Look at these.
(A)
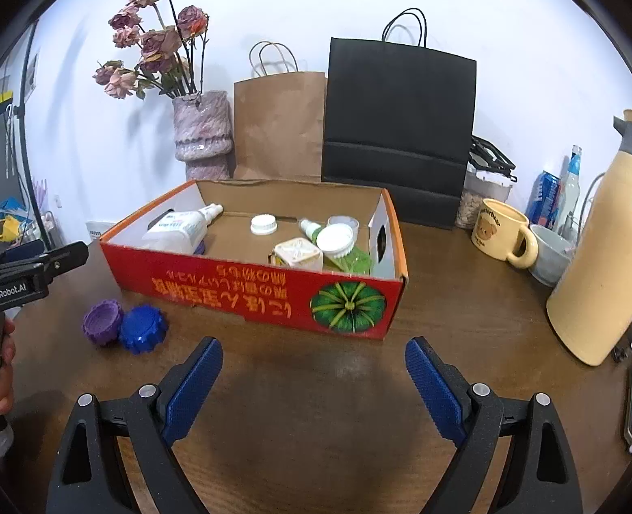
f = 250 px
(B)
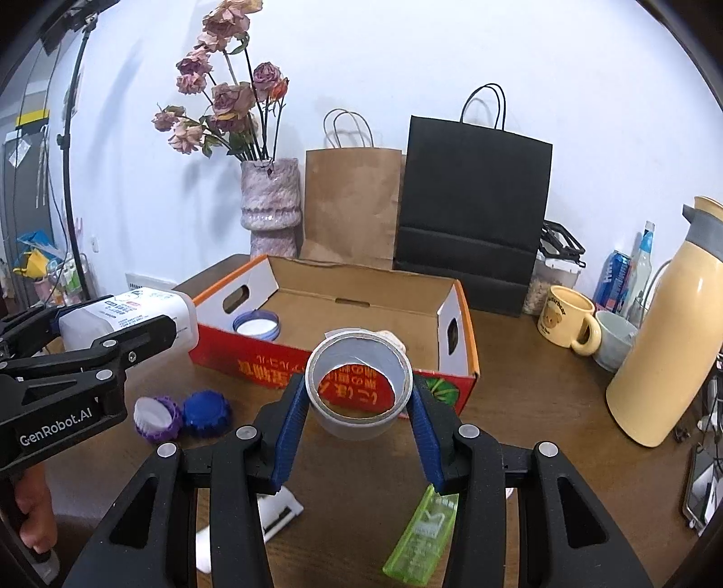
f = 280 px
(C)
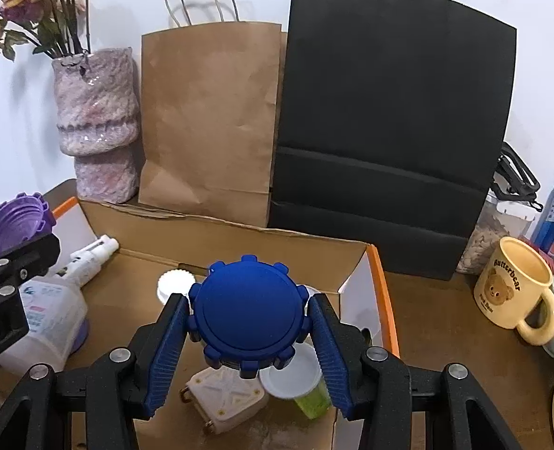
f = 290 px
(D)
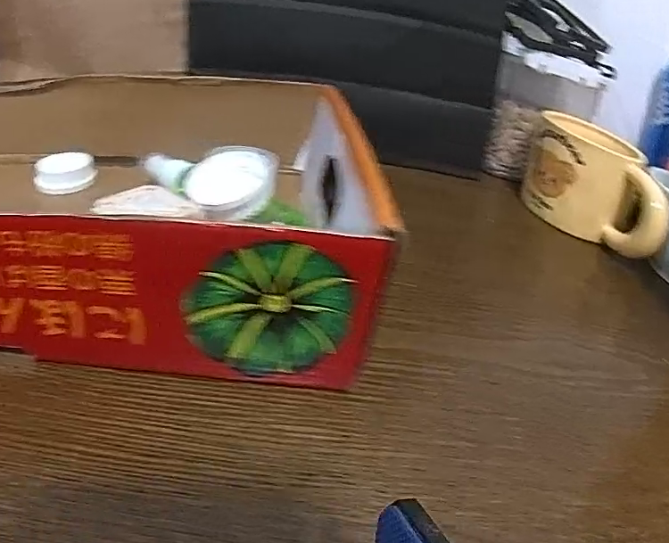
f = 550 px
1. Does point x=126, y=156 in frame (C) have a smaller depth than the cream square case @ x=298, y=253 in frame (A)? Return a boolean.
false
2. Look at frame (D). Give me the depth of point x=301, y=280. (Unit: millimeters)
181 mm
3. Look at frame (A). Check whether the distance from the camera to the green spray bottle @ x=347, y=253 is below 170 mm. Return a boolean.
false
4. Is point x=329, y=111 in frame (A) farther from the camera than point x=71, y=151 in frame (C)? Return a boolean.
true
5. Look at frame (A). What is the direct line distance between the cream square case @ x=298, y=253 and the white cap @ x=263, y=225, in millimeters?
119 mm
